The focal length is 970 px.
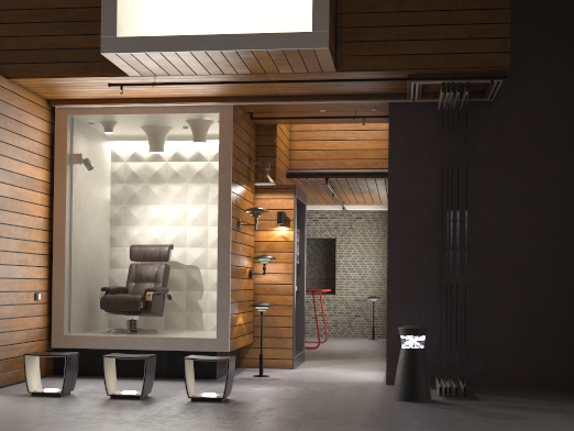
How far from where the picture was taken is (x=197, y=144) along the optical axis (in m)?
12.4

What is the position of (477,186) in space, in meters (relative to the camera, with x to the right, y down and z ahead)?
(2.02, -0.30, 10.43)

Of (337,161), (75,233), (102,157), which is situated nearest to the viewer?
(75,233)

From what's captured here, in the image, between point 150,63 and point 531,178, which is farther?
point 531,178

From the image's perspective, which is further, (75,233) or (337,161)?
(337,161)

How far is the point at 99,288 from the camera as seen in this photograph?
12.0 meters

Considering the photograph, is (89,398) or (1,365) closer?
(89,398)

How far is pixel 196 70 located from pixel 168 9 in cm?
138

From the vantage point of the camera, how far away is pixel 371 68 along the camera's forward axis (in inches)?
363

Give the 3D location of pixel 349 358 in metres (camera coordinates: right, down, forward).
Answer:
(0.89, 2.06, 13.95)

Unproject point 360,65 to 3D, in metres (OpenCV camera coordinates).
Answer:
(0.68, -1.40, 9.24)

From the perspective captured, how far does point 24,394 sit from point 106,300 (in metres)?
2.47

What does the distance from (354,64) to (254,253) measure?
3.70 meters

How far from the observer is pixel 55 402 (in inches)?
329

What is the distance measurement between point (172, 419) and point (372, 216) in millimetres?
12840

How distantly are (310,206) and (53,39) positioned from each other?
9340 millimetres

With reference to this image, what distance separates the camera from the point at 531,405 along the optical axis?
8.79 m

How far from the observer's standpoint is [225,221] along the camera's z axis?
34.7 ft

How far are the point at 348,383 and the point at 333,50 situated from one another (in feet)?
11.9

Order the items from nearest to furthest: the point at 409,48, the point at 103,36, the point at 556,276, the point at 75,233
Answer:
the point at 103,36 → the point at 409,48 → the point at 556,276 → the point at 75,233

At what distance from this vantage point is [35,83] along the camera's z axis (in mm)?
9832

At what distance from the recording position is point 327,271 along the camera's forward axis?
68.5 ft

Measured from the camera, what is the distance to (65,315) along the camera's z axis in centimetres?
1073
